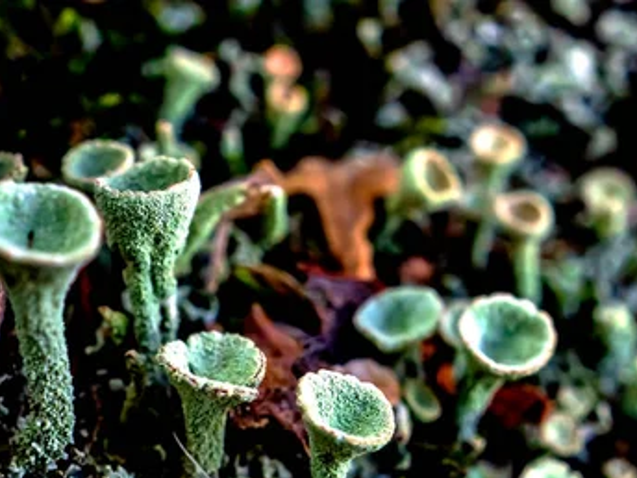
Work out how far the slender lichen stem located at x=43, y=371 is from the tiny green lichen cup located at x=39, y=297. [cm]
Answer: 0.7 cm
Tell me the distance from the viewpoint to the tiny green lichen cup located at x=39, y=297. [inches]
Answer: 2.6 in
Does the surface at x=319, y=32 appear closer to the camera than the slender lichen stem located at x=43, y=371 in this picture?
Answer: Nope
